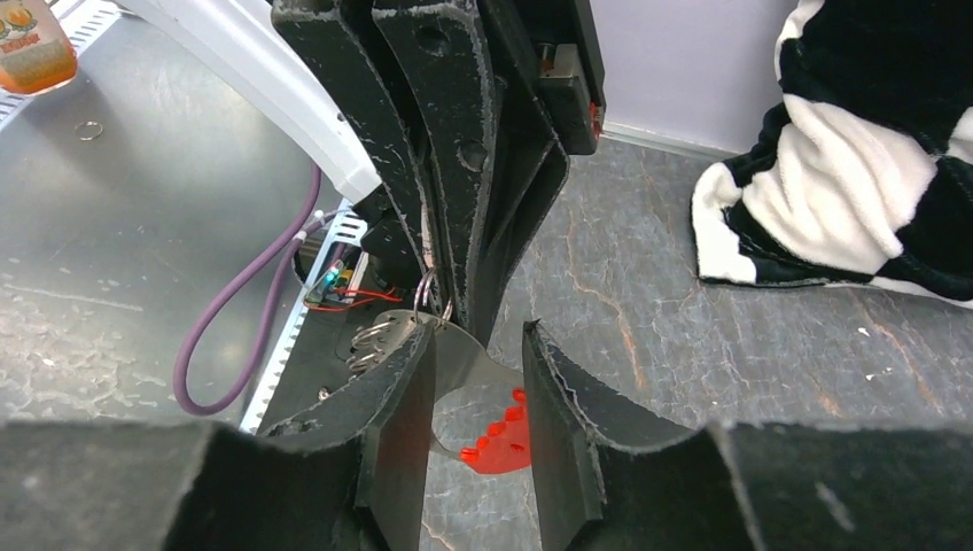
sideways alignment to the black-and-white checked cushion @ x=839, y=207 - right: 0.306 m
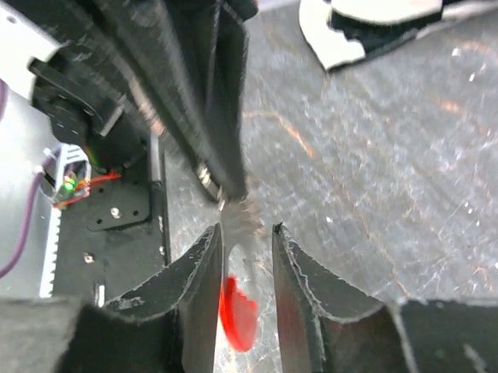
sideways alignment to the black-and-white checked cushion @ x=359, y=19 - right: 0.139 m
